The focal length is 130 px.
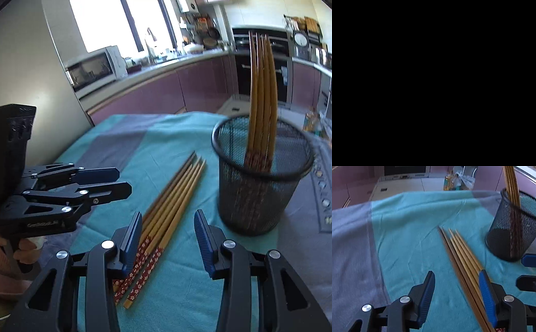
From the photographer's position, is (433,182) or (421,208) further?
(433,182)

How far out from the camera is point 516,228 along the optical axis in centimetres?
15.8

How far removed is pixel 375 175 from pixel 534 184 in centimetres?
216.3

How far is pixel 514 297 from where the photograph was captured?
7.0 centimetres

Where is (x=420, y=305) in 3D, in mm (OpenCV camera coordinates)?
(-9, 36, 79)

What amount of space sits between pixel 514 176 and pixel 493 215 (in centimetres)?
12.8

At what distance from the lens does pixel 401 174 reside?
2.084 m

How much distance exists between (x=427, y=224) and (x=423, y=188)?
189.2 centimetres

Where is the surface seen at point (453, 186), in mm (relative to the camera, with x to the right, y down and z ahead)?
(253, -869, 1692)

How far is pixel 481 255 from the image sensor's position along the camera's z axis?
0.209 meters

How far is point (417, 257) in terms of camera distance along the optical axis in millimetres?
200

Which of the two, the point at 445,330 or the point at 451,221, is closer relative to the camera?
the point at 445,330

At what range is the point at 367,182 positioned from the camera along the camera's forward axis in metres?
1.411

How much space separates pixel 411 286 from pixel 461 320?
77 mm

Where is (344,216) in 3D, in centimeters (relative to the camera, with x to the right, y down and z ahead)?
(-21.7, -7.0, 25.6)

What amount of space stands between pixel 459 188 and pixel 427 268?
1.786m

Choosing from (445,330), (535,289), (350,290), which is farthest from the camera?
(350,290)

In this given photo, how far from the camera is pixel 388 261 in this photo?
0.192 m

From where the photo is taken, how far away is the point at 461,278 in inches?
7.04

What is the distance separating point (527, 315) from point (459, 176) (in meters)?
1.866

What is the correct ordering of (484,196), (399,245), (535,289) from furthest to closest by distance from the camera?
(484,196)
(399,245)
(535,289)

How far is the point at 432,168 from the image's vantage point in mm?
2090

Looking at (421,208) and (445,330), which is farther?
(421,208)
